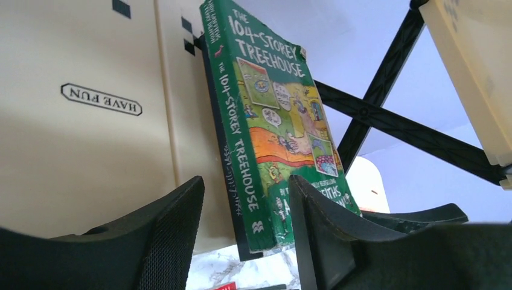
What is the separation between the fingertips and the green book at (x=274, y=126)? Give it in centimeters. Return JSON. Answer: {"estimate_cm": 6.6}
